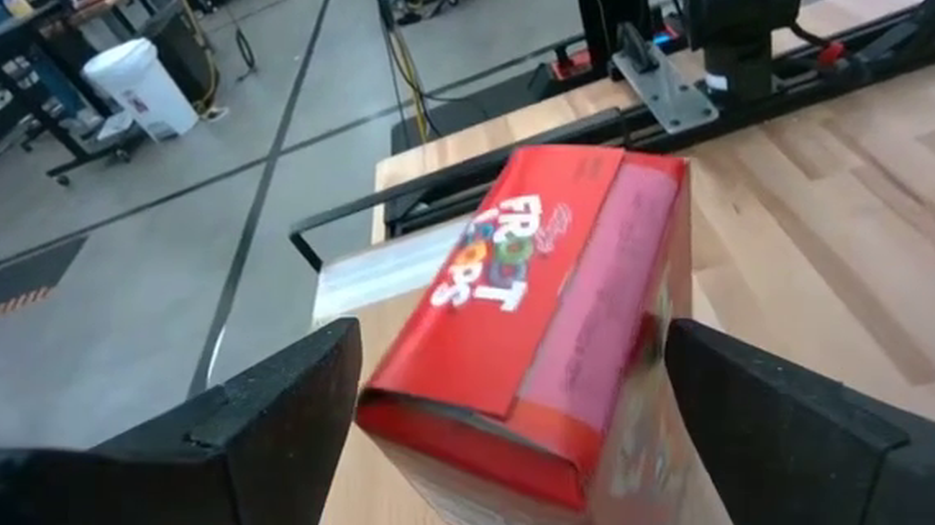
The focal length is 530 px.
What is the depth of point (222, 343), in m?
1.927
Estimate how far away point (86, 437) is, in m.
1.817
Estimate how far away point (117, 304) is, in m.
2.361
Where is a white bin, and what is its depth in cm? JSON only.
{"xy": [125, 69], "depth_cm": 322.2}
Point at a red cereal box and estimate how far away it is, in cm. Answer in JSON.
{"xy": [519, 409], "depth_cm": 8.1}
